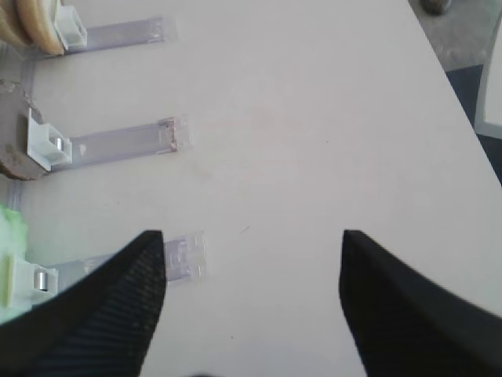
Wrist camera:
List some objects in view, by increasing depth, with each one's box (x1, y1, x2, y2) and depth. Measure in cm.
1. white plastic clip: [6, 255, 59, 311], 28.4 cm
2. light green object: [0, 204, 27, 324], 29.5 cm
3. white plastic clip: [27, 108, 72, 171], 34.1 cm
4. beige round object: [16, 0, 64, 55], 37.0 cm
5. beige round object: [0, 0, 31, 48], 37.5 cm
6. white plastic clip: [54, 0, 87, 50], 42.2 cm

